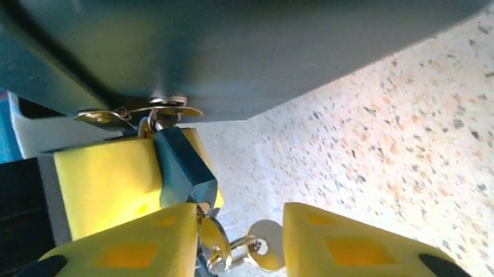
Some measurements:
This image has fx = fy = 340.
For alignment with the padlock, the direction of travel is left.
Relative to the gripper, the brass hasp is on the left.
The brass hasp appears at a camera distance of 10 centimeters.
Measured from the camera, the brass key is 9 centimeters away.
In my own camera frame, to point at the brass hasp I have to go up.
